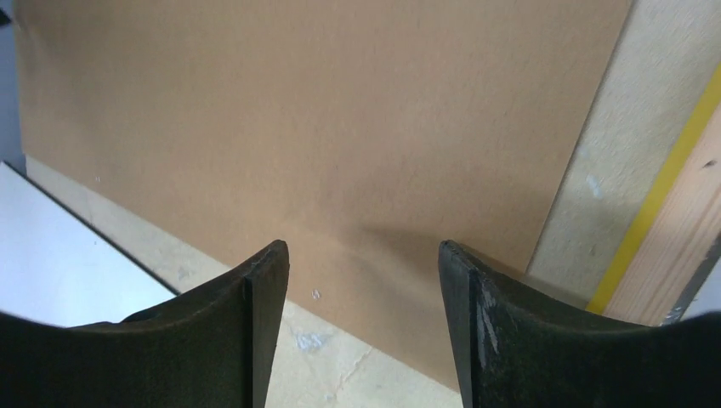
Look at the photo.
Query: What is the distance between the camera and the spot at pixel (556, 295)? Measure in m. Digits only.
Result: 0.140
Query: what's the real distance the spot at pixel (631, 288) to the spot at pixel (474, 219)
Measure in m. Digits only.
Result: 0.059
Query: Quick one: the spot at pixel (6, 308) or the spot at pixel (530, 73), which is farther out from the camera?
Result: spot at pixel (6, 308)
Query: At what distance from the camera does the spot at pixel (332, 343) appear? Measure in m. Digits only.
Result: 0.198
Query: Between the spot at pixel (462, 203) and the spot at pixel (332, 343), what's the distance? Measure in m. Digits only.
Result: 0.106
